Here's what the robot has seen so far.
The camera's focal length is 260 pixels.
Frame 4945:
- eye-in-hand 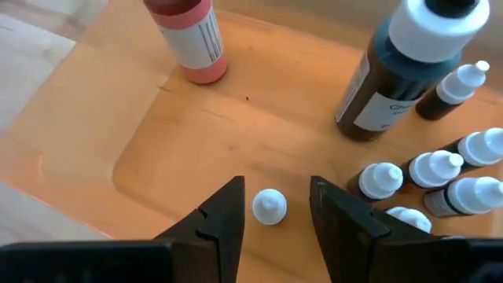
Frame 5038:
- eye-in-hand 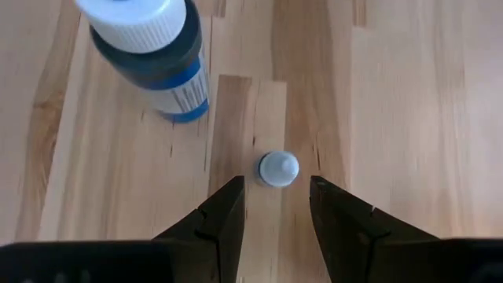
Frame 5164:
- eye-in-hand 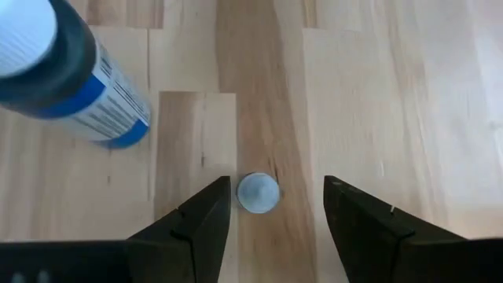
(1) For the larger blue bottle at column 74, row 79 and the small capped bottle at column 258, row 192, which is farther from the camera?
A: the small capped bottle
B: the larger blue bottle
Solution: A: the small capped bottle
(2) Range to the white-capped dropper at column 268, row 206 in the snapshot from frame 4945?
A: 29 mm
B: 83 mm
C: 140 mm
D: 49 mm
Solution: C: 140 mm
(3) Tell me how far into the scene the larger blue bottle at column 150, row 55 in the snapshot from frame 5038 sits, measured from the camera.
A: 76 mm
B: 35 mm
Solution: A: 76 mm
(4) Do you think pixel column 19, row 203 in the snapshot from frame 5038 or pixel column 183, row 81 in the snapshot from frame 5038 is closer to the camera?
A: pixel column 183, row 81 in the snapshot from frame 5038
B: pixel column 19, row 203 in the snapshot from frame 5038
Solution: A: pixel column 183, row 81 in the snapshot from frame 5038
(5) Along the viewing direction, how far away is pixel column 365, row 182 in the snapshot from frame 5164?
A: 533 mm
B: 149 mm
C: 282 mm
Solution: B: 149 mm
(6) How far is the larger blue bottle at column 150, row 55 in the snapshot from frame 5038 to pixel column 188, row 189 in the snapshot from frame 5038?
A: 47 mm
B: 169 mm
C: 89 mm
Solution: C: 89 mm
